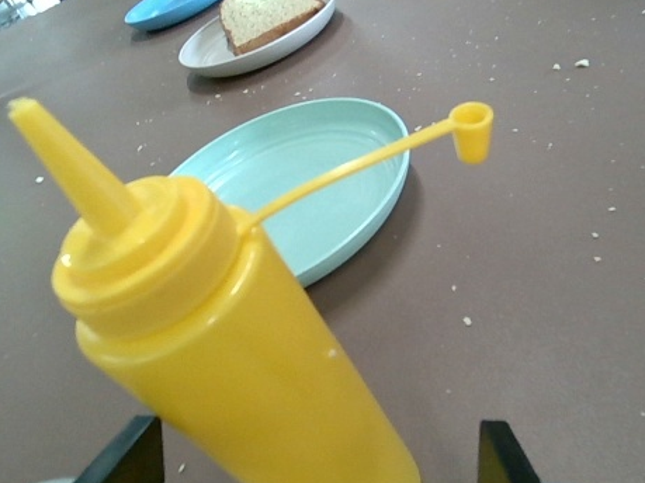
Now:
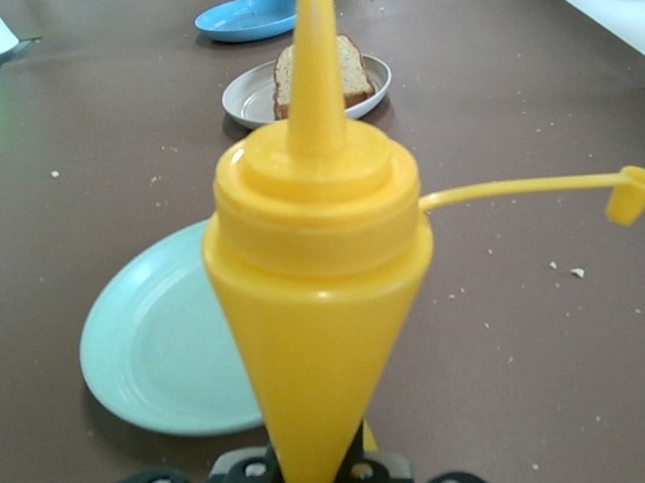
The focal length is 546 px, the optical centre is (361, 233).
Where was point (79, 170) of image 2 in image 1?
hidden
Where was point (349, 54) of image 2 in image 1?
out of view
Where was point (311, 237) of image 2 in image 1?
moved
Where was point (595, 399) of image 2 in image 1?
[644, 143]
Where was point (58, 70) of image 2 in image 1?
[5, 107]
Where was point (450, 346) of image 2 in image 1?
[487, 156]
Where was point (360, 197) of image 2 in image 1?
moved
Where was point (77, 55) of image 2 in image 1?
[19, 90]
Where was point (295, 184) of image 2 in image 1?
moved
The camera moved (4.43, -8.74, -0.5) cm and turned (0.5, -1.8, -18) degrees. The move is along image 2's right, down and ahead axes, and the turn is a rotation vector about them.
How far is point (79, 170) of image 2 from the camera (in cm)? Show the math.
In image 1: hidden, so can't triangulate
Estimated depth: about 58.9 cm
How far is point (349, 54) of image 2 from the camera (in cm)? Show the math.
In image 1: out of view, so can't triangulate
Estimated depth: about 65.2 cm
